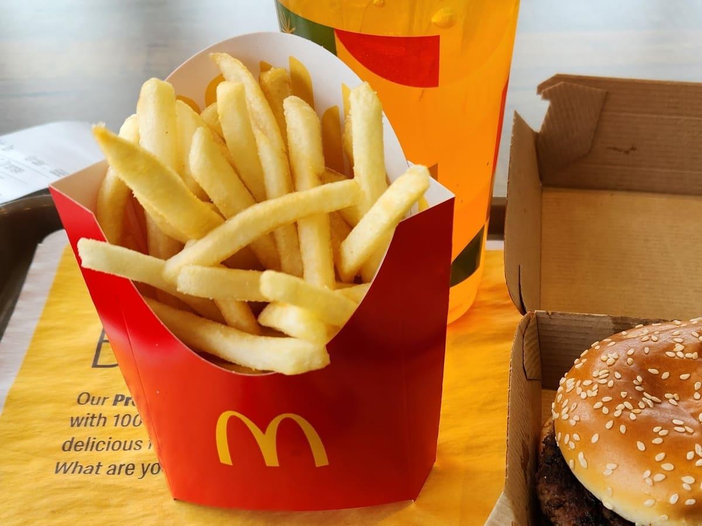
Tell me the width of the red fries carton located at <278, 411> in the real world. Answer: 97 millimetres
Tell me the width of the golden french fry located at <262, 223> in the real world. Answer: 9 millimetres
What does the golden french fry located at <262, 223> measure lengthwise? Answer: 59 millimetres
